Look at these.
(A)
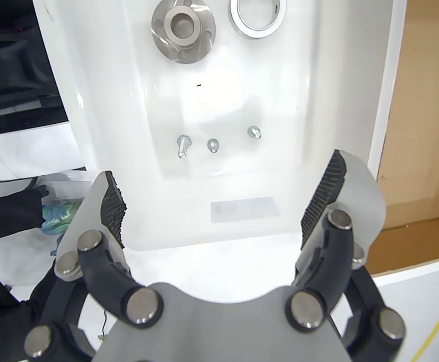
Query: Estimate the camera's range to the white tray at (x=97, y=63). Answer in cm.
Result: 19.5 centimeters or so.
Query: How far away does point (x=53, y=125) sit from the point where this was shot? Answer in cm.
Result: Somewhere near 54.2 centimeters.
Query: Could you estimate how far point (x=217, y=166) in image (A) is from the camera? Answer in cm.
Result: 25.2 centimeters or so.
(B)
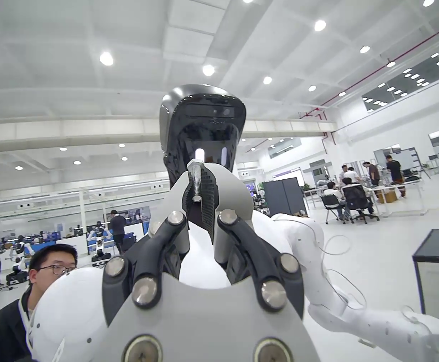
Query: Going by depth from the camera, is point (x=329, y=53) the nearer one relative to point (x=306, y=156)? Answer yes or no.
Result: yes
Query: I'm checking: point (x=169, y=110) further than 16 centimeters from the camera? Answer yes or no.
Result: yes
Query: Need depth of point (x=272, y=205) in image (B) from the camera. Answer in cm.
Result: Depth: 397.2 centimeters.
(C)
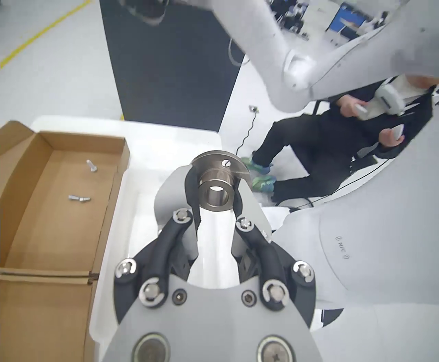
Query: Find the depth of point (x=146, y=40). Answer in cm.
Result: About 80.8 centimeters from the camera.
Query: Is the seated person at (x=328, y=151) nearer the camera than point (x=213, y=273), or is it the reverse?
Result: It's point (x=213, y=273).
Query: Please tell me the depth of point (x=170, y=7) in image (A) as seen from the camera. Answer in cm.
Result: Estimated at 16.8 centimeters.
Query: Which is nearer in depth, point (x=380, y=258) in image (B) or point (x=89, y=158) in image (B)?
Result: Point (x=380, y=258) in image (B) is the nearer one.
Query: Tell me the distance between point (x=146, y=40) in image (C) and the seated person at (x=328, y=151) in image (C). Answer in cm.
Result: My estimate is 120.8 centimeters.
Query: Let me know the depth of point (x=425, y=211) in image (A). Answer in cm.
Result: Roughly 30.5 centimeters from the viewpoint.
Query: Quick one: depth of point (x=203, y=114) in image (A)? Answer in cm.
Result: That's 22.3 centimeters.
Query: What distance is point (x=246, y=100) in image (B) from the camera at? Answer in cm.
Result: I'd say 504.1 centimeters.
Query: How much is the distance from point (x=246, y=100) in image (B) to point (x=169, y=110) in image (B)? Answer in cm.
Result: Estimated: 534.5 centimeters.
